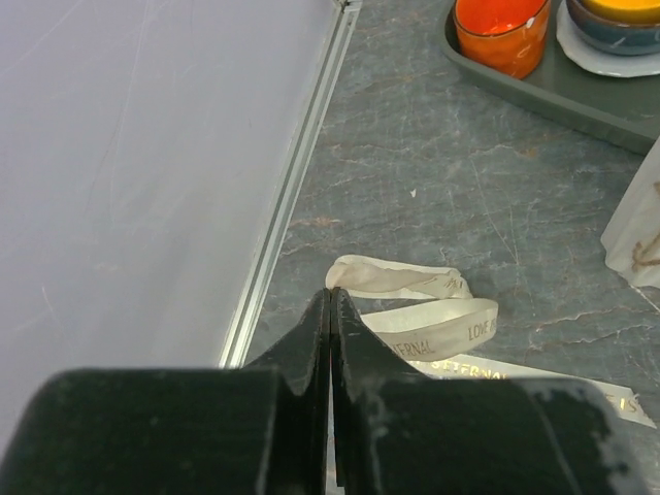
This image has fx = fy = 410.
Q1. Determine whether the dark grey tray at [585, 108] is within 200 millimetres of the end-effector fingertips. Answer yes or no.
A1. No

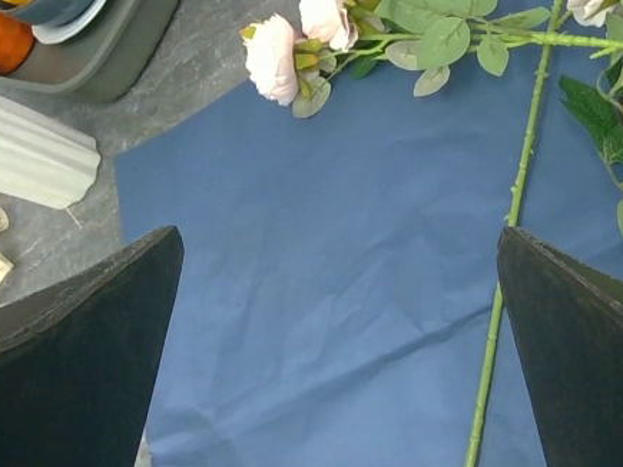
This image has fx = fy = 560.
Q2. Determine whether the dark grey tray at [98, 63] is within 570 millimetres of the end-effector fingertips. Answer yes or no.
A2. Yes

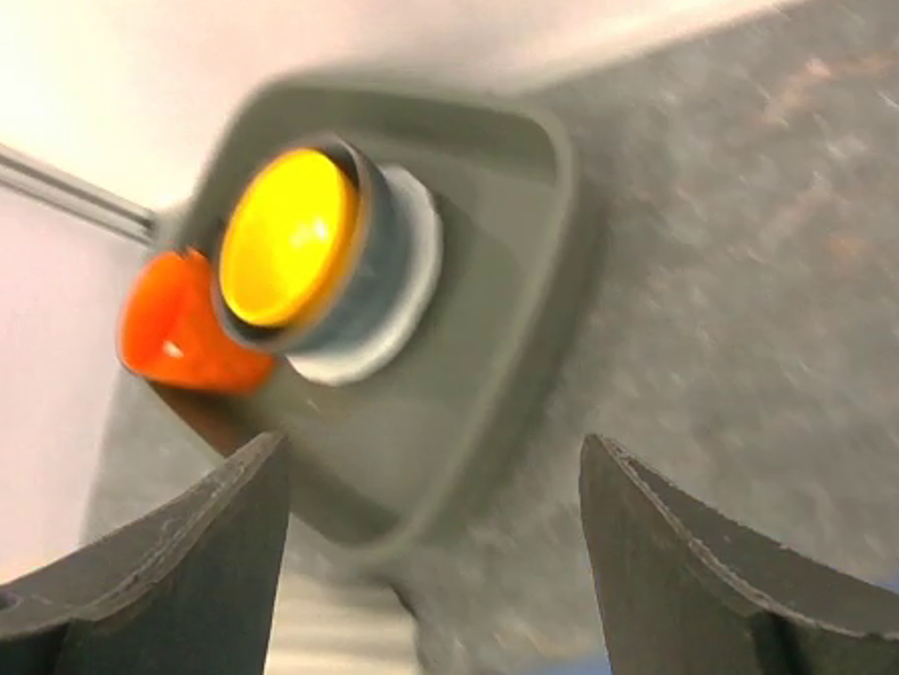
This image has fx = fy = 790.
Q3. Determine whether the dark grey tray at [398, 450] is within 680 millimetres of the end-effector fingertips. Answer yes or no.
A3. Yes

